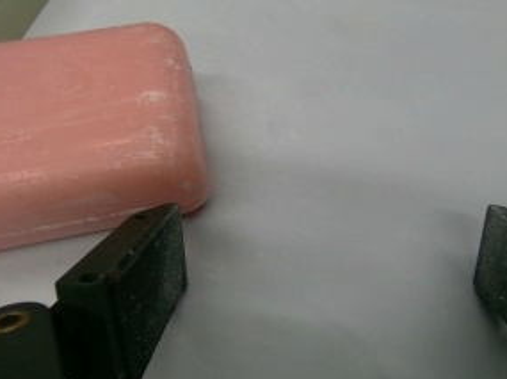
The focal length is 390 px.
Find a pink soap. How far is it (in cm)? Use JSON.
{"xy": [61, 139], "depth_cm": 8.7}
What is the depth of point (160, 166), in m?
0.09
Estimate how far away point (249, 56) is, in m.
0.14
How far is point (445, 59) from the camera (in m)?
0.14
